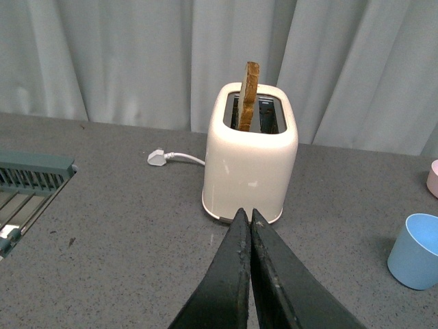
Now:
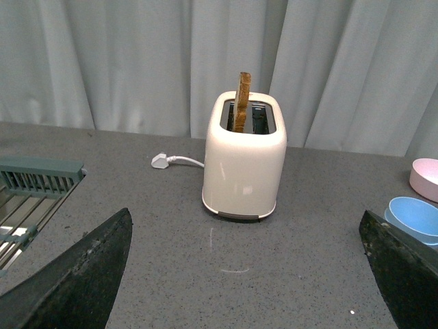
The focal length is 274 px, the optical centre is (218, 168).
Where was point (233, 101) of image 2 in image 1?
[237, 94]
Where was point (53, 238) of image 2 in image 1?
[36, 244]
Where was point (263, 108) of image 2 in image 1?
[271, 102]
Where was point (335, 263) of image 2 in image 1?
[348, 277]
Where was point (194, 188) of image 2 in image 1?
[194, 188]
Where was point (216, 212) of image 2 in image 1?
[217, 217]
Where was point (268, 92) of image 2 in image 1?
[276, 85]
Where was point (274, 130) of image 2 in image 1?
[284, 129]
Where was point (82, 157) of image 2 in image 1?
[73, 152]
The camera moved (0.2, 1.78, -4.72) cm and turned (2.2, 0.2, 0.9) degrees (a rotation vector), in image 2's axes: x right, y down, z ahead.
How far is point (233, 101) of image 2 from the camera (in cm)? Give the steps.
Same point in image 1: (237, 94)
Lens distortion: small
Corrected for the turn = (237, 94) rotated by (-2.2, -0.2, -0.9) degrees = (235, 105)
Shift in y = 105 - 101 = 4 px, too small to triangulate
Estimated depth ~ 52.0 cm
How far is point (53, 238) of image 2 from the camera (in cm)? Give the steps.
Same point in image 1: (36, 244)
Lens distortion: small
Corrected for the turn = (36, 244) rotated by (-2.2, -0.2, -0.9) degrees = (34, 259)
Shift in y = 259 - 238 = 21 px
Pixels from centre = 259 - 168 = 91 px
Depth = (focal length * move down - pixels from centre * move ahead) / shift = (274 * 1.78 - 91 * (-4.72)) / 21 = (487.72 - (-429.52)) / 21 = 917.24 / 21 = 43.7 cm
